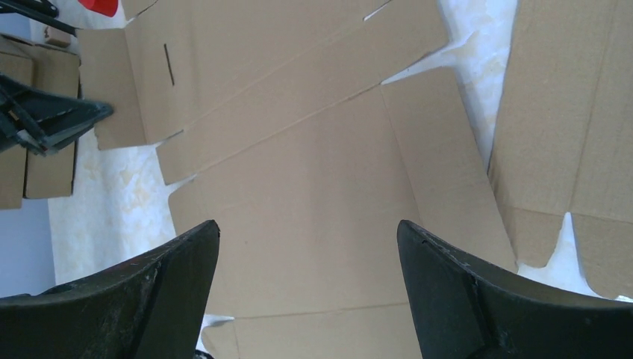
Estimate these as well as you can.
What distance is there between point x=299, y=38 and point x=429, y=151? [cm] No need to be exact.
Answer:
17cm
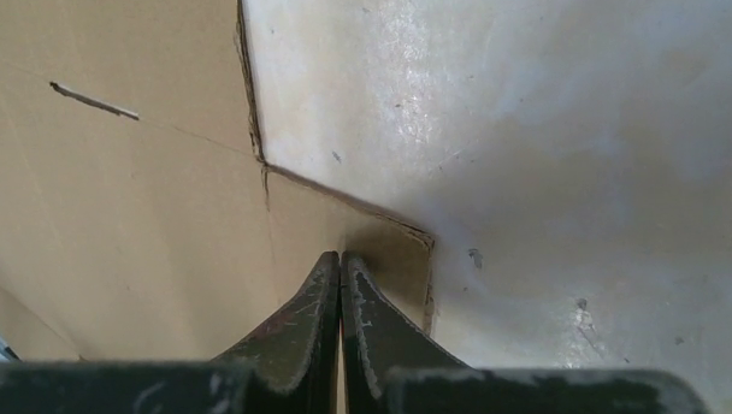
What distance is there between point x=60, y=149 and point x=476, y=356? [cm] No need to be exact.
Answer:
21cm
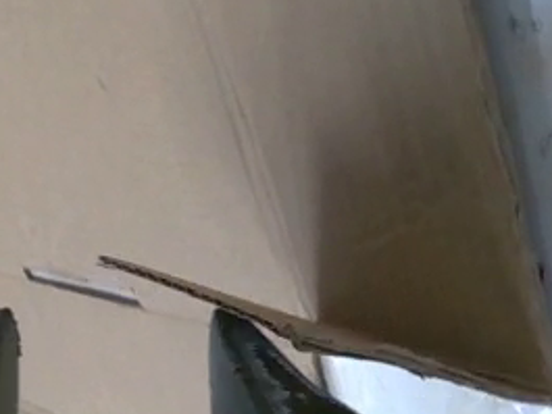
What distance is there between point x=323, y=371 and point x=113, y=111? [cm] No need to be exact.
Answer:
8cm
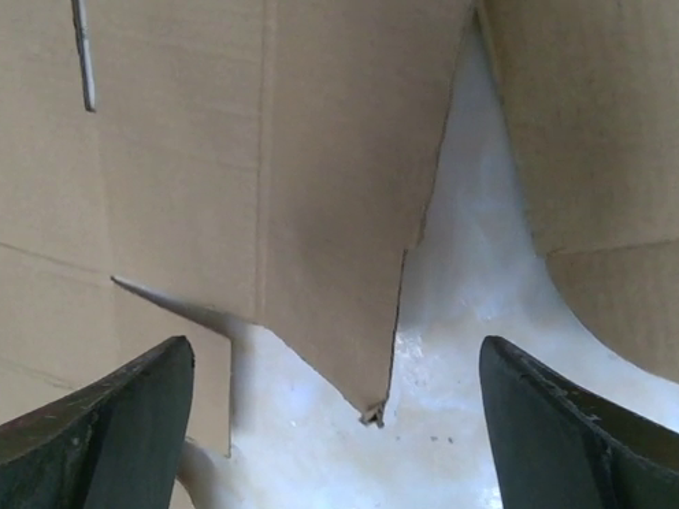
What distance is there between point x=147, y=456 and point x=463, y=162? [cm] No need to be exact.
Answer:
10cm
